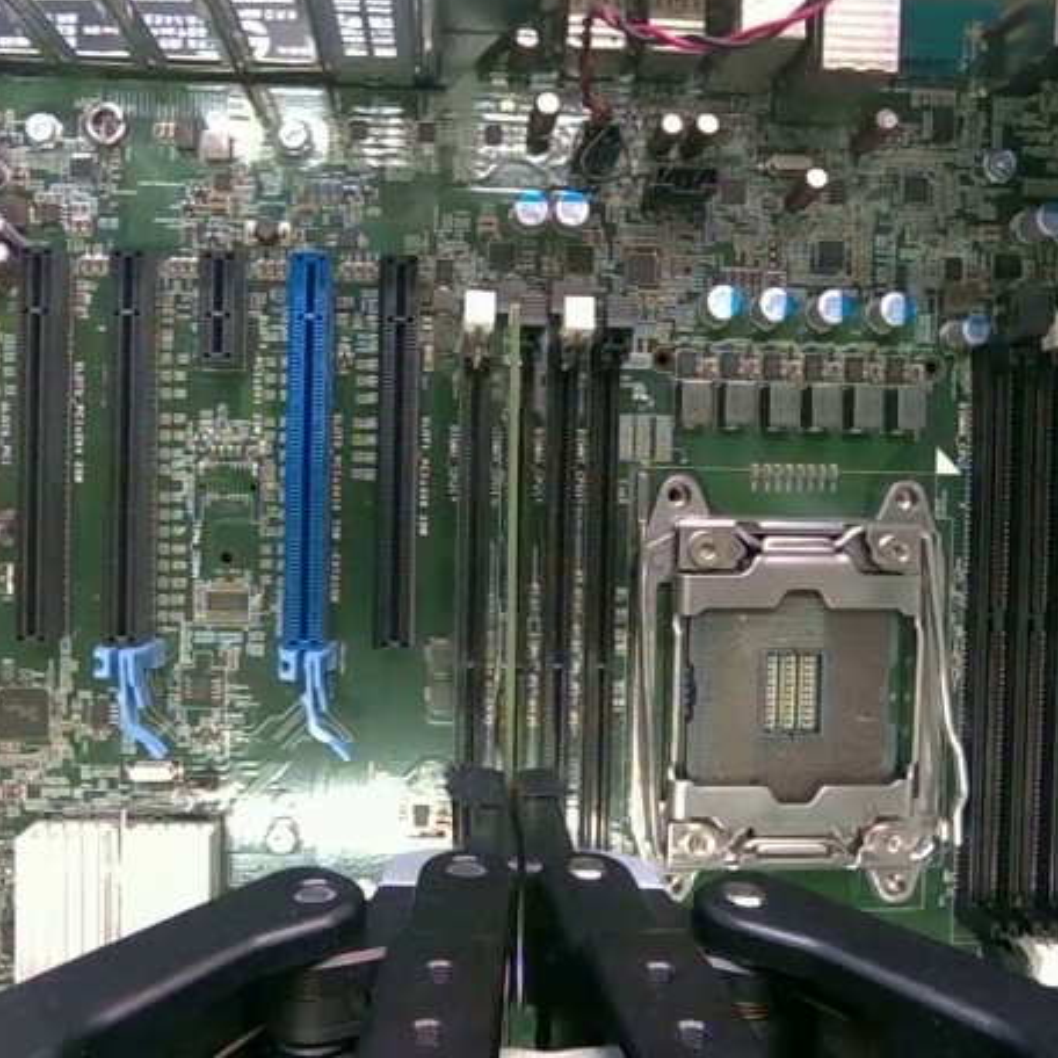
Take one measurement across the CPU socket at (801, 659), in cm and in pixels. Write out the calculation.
True span ≈ 8.3 cm
Edge pixels: (796, 866), (806, 520)
Span in the image = sqrt((806 - 796)^2 + (866 - 520)^2) = 346 px
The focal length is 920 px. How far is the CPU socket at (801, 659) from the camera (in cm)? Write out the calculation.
Distance = focal length * true span / span in the image = 920 * 8.3 / 346 = 22.1 cm
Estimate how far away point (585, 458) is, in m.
0.218
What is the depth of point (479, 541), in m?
0.218
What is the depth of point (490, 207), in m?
0.218
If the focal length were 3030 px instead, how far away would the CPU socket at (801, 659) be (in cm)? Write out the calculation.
Distance = focal length * true span / span in the image = 3030 * 8.3 / 346 = 72.7 cm
